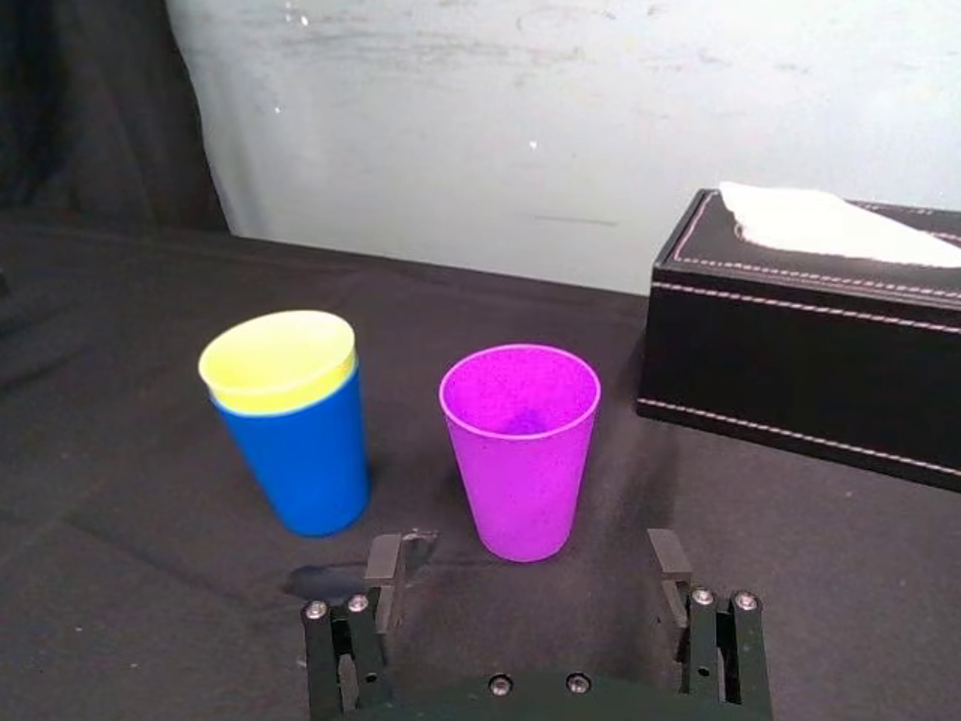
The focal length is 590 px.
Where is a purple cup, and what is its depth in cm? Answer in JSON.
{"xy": [518, 404], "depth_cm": 27.6}
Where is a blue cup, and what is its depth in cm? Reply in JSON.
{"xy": [305, 454], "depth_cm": 24.6}
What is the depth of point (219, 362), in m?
0.25
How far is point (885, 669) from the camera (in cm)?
21.6
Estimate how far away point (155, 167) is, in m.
0.83
